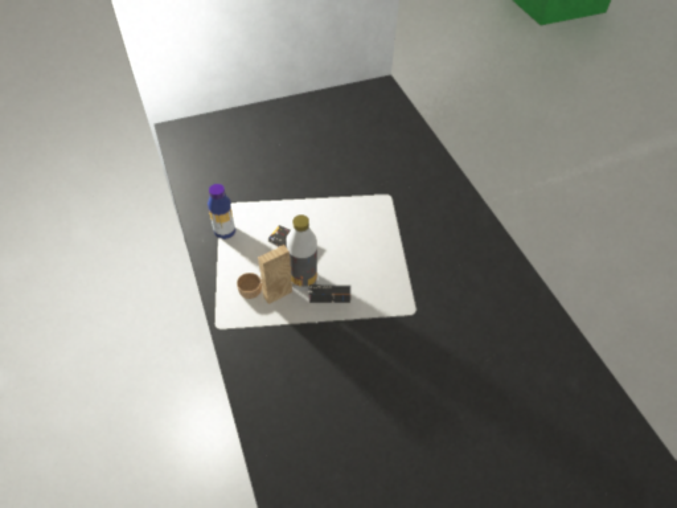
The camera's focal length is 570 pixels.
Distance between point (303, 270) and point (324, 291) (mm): 58
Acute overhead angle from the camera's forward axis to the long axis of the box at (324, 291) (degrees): 88
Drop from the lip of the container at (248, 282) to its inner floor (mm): 20
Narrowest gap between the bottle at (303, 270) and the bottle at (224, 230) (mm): 161
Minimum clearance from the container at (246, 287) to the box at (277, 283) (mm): 11
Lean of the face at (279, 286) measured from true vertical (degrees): 0
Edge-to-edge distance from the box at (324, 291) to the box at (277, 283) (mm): 33
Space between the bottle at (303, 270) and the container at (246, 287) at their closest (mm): 55
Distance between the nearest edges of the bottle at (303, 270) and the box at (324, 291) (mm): 8
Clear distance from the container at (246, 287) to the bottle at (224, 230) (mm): 118
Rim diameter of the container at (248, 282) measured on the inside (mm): 44
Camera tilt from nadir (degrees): 39
